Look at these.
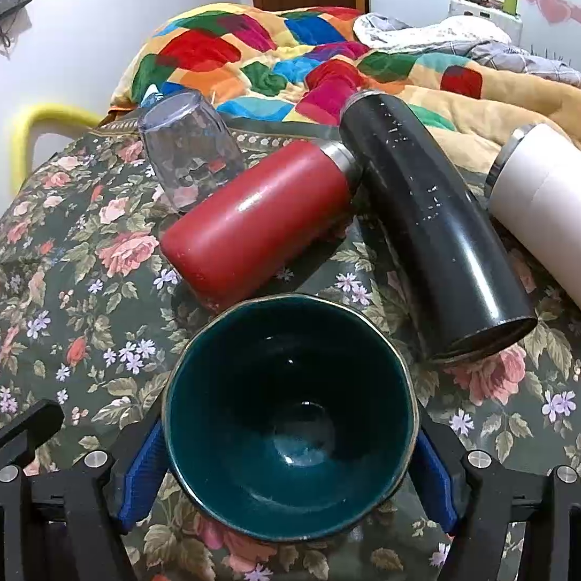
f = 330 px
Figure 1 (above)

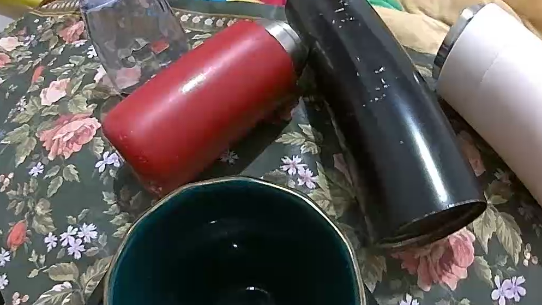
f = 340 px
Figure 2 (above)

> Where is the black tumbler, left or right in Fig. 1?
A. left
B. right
B
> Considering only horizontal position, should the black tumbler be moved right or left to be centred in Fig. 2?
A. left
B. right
A
